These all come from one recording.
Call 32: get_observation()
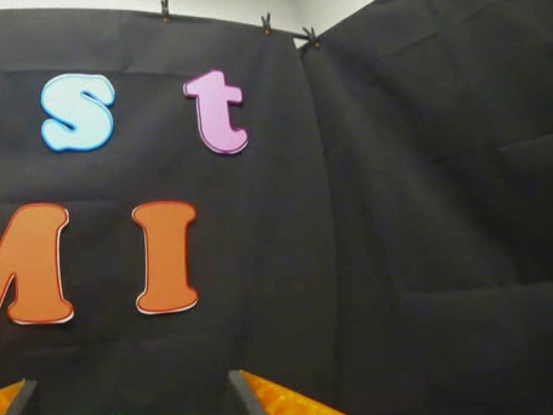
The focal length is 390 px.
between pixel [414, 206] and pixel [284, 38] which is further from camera Pixel [284, 38].
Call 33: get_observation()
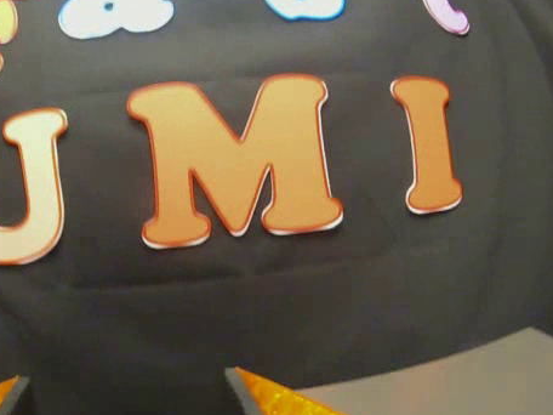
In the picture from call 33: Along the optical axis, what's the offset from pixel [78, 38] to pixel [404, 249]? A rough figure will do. 14cm.
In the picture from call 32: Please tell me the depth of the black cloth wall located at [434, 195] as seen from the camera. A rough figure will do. 111cm.
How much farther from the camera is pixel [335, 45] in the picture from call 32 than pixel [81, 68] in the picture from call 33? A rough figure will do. 83cm.
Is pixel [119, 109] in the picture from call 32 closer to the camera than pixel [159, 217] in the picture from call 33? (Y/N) N.
